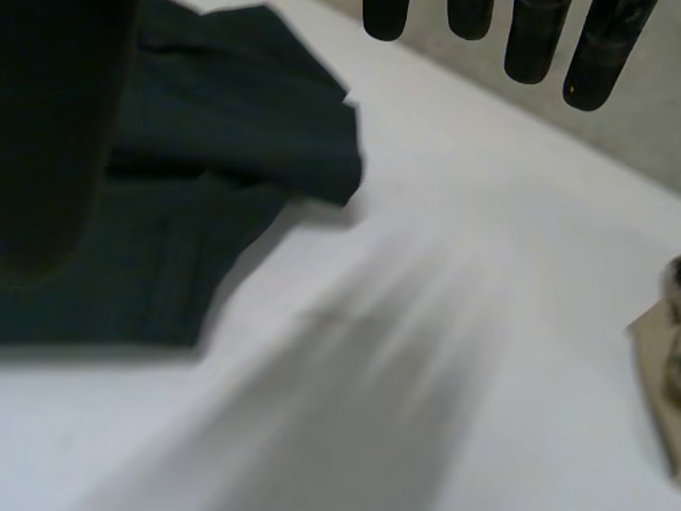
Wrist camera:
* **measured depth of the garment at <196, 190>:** 299 mm
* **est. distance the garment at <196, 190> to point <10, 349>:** 121 mm
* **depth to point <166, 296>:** 256 mm
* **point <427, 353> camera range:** 285 mm
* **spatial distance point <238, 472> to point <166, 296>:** 91 mm
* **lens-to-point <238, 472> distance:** 208 mm
